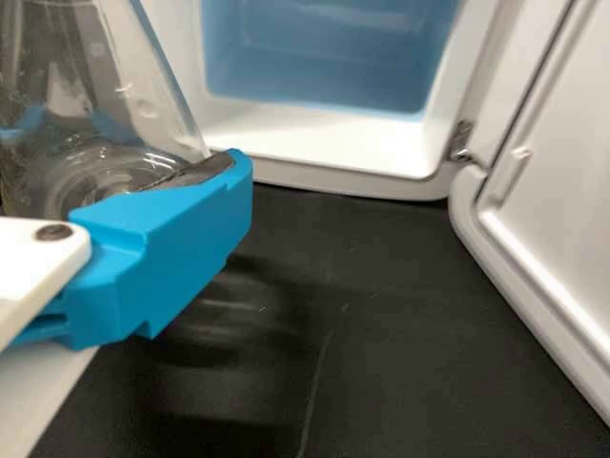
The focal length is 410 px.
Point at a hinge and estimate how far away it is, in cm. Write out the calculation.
Location: (458, 153)
Opposite edges: (457, 161), (462, 120)
Apparent size = sqrt((462 - 457)**2 + (161 - 120)**2) = 41 px
Real size ~ 2.8 cm
Distance = focal length * real size / apparent size = 410 * 2.8 / 41 = 28.0 cm
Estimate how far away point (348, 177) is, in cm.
33.1
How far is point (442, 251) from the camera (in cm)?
30.5
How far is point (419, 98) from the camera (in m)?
0.407
